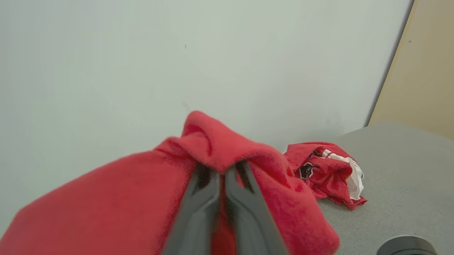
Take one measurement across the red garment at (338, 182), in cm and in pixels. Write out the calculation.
Real size ≈ 16.9 cm
Edge pixels: (301, 143), (359, 205)
Apparent size = √((359 - 301)² + (205 - 143)²) = 85 px
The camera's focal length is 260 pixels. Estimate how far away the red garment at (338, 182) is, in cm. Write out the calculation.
Depth = focal length · real size / apparent size = 260 · 16.9 / 85 = 51.7 cm
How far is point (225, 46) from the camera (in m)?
0.738
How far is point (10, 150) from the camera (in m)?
0.502
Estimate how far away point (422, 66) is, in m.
1.226
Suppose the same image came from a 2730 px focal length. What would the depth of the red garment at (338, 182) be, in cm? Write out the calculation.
Depth = focal length · real size / apparent size = 2730 · 16.9 / 85 = 542.8 cm
